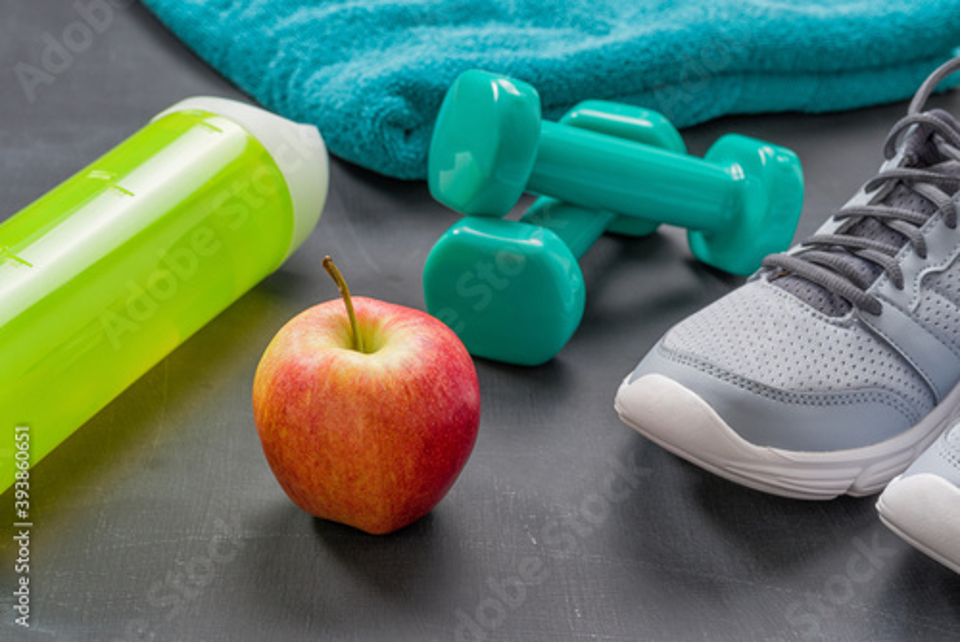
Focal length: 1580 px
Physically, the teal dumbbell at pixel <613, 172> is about 15.1 cm in length.
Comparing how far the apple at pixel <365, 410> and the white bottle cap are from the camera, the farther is the white bottle cap.
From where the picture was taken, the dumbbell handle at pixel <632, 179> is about 64.3 cm away.
